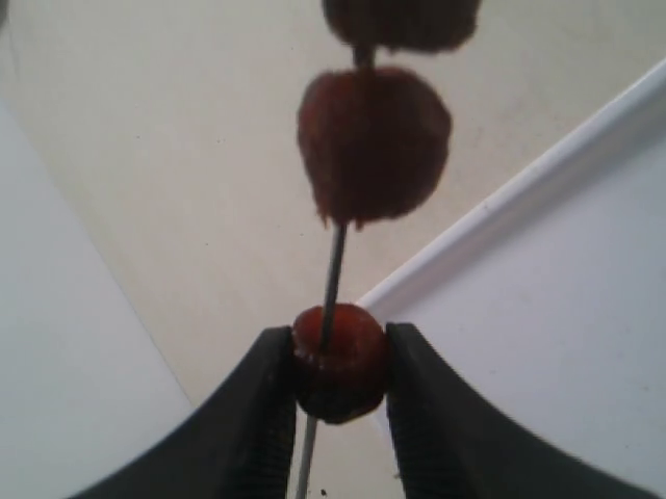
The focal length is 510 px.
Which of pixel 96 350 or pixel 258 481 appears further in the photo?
pixel 96 350

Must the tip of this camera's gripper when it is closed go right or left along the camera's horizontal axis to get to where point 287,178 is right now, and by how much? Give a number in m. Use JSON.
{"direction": "left", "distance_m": 0.028}

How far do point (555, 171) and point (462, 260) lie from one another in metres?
0.060

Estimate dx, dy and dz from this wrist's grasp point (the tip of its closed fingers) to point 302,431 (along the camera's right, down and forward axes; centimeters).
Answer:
(-2.2, 11.4, 24.5)

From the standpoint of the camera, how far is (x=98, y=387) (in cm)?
44.7

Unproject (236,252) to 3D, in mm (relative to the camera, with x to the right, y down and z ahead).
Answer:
(-67, 18, 361)

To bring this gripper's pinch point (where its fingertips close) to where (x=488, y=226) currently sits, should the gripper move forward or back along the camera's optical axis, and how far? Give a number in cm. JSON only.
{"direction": "forward", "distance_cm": 10.2}

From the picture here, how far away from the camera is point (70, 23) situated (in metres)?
0.435

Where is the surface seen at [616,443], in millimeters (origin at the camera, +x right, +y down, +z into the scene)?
(118, 90, 213)

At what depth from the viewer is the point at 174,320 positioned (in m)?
0.450

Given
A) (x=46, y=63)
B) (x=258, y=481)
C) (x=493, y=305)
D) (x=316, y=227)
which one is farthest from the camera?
(x=46, y=63)

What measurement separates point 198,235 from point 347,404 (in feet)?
1.008

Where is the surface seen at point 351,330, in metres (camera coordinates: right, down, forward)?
(0.004, 0.022, 0.107)

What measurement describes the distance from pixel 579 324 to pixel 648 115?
86 millimetres

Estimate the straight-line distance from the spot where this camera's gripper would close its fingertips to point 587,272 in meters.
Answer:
0.131

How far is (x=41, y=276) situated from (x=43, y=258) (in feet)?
0.063

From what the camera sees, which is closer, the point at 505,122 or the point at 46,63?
the point at 505,122

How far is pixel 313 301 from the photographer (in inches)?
12.60

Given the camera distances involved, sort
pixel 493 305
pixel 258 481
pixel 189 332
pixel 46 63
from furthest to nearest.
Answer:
pixel 46 63, pixel 189 332, pixel 493 305, pixel 258 481

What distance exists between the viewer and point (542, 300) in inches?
8.63

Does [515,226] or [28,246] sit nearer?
[515,226]

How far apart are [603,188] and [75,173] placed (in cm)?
47.3

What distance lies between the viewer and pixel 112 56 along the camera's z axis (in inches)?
15.87

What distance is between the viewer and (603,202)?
0.194m

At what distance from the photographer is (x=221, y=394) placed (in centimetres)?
8.6

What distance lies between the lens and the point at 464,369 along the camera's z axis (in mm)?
255

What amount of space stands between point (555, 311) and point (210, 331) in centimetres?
27.8
